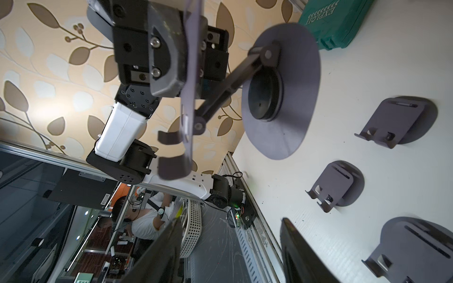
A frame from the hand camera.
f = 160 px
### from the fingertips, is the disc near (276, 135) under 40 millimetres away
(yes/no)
no

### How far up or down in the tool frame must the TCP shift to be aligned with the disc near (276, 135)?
up 43 millimetres

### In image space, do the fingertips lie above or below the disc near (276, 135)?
below

